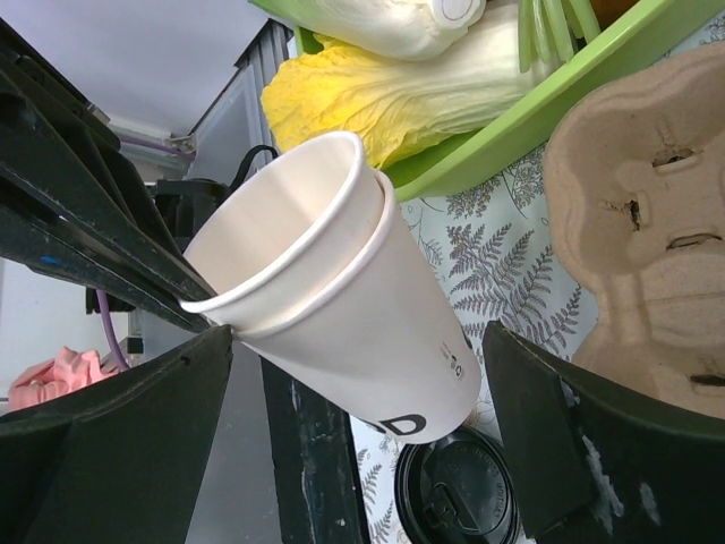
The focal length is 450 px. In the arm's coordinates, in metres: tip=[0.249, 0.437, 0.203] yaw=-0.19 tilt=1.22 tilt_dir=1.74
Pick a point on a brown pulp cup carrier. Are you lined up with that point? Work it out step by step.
Brown pulp cup carrier: pixel (646, 226)
Spot straight below the gripper: (358, 334)
Gap right in the picture ~ 0.058 m
Gap up in the picture ~ 0.060 m
Picture right, in the arm's axes = (cos(yaw), sin(yaw)) = (cos(-0.19), sin(-0.19)) = (0.982, -0.189)
Picture up, in the arm's axes = (-sin(yaw), cos(yaw)) = (0.189, 0.982)
Move = gap right * picture right + gap up * picture up = 0.058 * (0.982, -0.189) + 0.060 * (0.189, 0.982) = (0.068, 0.048) m
Target = tip + move = (0.249, 0.437) + (0.068, 0.048) = (0.317, 0.485) m
Distance to move = sqrt(0.068**2 + 0.048**2) = 0.083 m
Lined up (within 0.02 m)? 0.083 >= 0.02, so no
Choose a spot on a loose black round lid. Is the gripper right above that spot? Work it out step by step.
Loose black round lid: pixel (459, 499)
Spot straight below the gripper: (358, 334)
Gap right in the picture ~ -0.075 m, ignoring height (the point only appears right of the landing spot because of the viewpoint)
Gap up in the picture ~ -0.098 m
Picture right, in the arm's axes = (cos(yaw), sin(yaw)) = (cos(-0.19), sin(-0.19)) = (0.982, -0.189)
Picture up, in the arm's axes = (-sin(yaw), cos(yaw)) = (0.189, 0.982)
Move = gap right * picture right + gap up * picture up = -0.075 * (0.982, -0.189) + (-0.098) * (0.189, 0.982) = (-0.092, -0.082) m
Target = tip + move = (0.249, 0.437) + (-0.092, -0.082) = (0.157, 0.355) m
Distance to move = sqrt((-0.092)**2 + (-0.082)**2) = 0.123 m
Lined up (within 0.02 m)? 0.123 >= 0.02, so no
